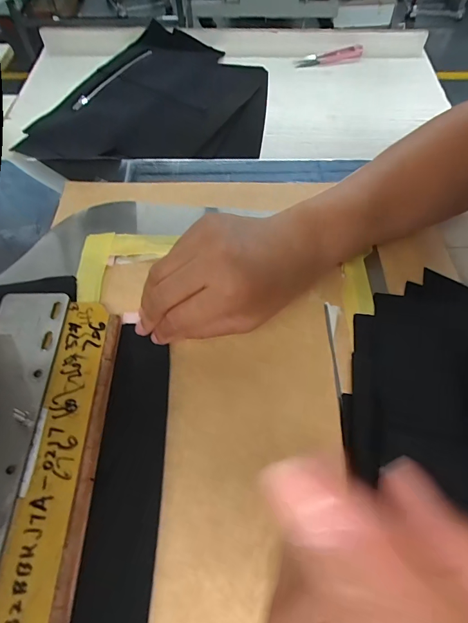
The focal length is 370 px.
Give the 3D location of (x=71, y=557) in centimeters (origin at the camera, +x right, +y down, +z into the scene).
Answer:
(-9.1, 13.8, 21.4)

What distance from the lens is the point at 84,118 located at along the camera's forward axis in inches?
17.20

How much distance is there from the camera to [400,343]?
0.282 m

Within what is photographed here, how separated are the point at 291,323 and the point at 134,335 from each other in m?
0.122

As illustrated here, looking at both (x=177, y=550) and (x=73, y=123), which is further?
(x=73, y=123)

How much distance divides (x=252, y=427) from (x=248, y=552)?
6.9 cm

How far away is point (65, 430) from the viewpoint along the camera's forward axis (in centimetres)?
24.5

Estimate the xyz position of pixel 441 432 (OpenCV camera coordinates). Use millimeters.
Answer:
(137, 80, 242)

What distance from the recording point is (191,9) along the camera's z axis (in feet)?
6.936

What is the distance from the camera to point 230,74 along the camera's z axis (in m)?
0.494

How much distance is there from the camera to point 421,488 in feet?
0.385

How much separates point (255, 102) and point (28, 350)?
394 mm

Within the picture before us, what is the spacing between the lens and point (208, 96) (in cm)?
45.8

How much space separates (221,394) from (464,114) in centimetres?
30.9

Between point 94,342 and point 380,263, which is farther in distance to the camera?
point 380,263

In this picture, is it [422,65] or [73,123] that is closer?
[73,123]

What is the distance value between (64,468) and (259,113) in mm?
434

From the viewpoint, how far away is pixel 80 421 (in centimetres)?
24.9

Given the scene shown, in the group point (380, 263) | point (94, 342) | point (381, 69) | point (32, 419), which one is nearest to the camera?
point (32, 419)

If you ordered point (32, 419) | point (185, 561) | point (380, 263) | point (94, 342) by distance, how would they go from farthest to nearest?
point (380, 263)
point (94, 342)
point (32, 419)
point (185, 561)

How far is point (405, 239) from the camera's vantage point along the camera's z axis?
317 millimetres

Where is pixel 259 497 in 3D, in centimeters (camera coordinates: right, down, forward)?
(1.6, 11.4, 23.0)

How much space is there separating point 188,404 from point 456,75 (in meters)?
2.494
